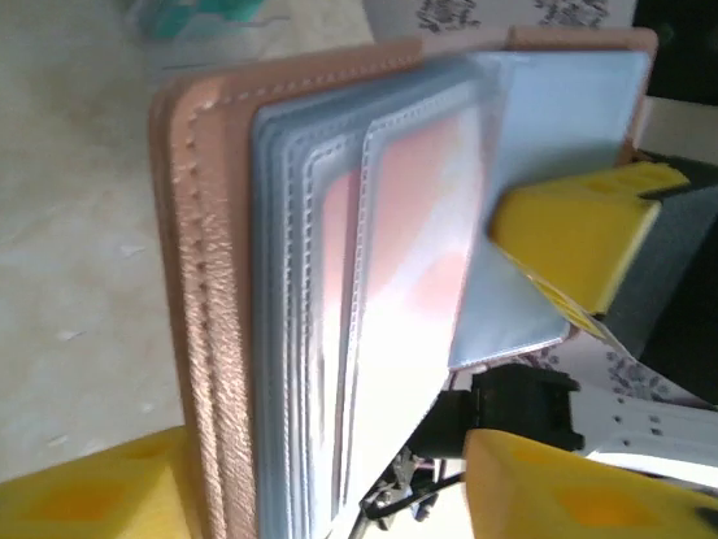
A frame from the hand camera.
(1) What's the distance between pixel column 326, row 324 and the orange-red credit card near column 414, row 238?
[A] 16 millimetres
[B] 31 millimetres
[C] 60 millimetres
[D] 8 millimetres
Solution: [B] 31 millimetres
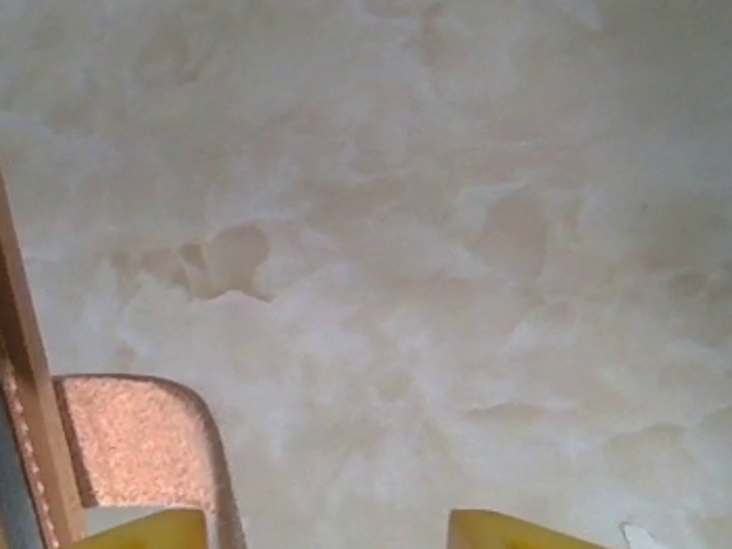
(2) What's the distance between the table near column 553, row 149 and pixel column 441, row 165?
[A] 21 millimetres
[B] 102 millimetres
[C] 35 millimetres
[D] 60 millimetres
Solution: [C] 35 millimetres
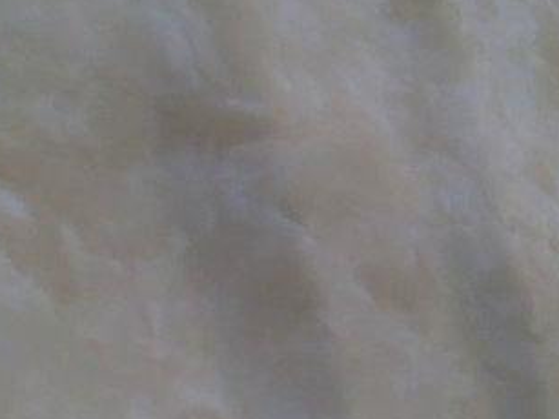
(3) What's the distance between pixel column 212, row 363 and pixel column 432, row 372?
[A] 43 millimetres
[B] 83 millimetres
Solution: [B] 83 millimetres
